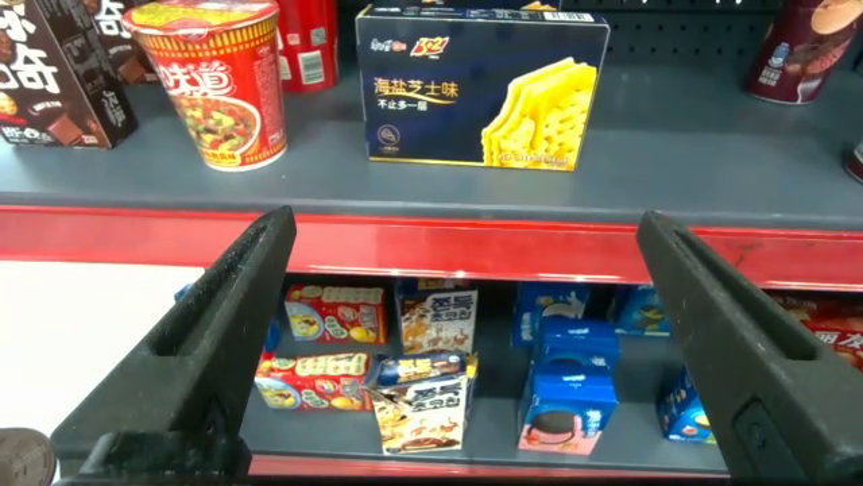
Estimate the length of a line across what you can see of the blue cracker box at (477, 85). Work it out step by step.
Actual span ≈ 15.6 cm
Opposite edges: (361, 79), (593, 91)
Span in the image = √((593 − 361)² + (91 − 79)²) = 232 px
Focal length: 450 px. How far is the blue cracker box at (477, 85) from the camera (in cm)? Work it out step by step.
Depth = focal length × actual span / span in the image = 450 × 15.6 / 232 = 30.3 cm
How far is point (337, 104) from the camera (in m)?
0.42
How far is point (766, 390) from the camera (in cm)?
7.8
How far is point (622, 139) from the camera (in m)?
0.38
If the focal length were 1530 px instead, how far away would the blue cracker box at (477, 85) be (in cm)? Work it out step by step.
Depth = focal length × actual span / span in the image = 1530 × 15.6 / 232 = 102.9 cm
